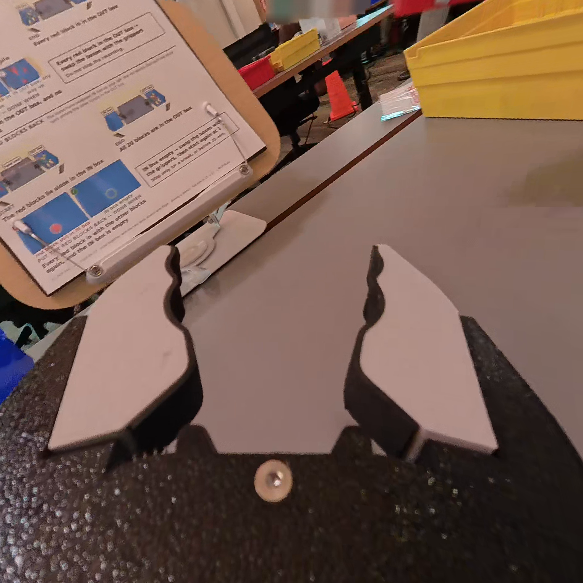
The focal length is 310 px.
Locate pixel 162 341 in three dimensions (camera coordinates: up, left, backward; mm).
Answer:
(-12, 33, -78)

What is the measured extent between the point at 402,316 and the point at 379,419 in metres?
0.030

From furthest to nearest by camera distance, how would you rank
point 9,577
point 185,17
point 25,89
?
point 185,17 > point 25,89 > point 9,577

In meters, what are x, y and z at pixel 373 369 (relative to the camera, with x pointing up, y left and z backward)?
(-0.018, -0.019, -0.074)

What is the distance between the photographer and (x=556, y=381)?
0.587ft

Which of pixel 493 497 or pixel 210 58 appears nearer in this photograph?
pixel 493 497

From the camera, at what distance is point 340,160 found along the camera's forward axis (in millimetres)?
513

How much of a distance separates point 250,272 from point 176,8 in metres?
0.325

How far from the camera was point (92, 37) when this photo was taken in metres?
0.303

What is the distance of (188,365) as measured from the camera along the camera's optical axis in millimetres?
72

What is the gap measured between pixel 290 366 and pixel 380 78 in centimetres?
450.4

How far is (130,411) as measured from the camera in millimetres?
63

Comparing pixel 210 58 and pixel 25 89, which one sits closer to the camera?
pixel 25 89

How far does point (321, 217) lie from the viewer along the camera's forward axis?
40.6cm

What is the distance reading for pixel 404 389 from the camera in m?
0.070

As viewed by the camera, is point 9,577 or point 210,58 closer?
point 9,577

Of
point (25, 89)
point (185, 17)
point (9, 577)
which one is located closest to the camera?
point (9, 577)

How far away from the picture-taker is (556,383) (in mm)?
178

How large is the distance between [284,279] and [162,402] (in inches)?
11.03

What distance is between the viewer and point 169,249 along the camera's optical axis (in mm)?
113

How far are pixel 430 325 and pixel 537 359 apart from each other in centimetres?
15.0

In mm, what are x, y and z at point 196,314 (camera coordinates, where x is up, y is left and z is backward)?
(-26, 114, -364)
